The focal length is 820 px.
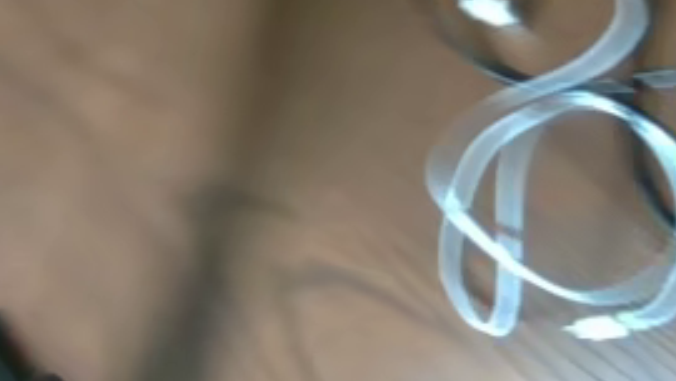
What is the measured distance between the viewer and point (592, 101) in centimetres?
34.3

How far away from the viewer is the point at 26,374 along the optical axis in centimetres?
58.3

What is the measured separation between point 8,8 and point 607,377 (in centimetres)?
58.1

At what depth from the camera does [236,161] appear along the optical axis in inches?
19.27

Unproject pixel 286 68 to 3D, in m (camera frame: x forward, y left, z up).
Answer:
(0.475, 0.027, 0.070)

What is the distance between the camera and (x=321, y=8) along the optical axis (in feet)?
1.520

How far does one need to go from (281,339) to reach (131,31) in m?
0.260

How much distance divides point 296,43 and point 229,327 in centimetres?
16.4

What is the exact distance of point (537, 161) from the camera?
35.7 centimetres

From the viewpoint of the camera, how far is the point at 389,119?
41.8 centimetres

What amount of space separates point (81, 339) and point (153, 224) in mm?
95

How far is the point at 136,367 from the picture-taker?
519mm

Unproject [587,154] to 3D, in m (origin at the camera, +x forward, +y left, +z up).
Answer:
(0.341, -0.109, 0.016)

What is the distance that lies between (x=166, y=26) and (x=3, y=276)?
0.226 metres

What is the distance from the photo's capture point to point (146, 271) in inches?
20.82

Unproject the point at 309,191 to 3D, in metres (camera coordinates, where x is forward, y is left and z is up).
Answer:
(0.447, 0.013, 0.000)

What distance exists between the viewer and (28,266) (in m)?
0.617

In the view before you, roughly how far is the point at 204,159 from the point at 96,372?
0.504 ft
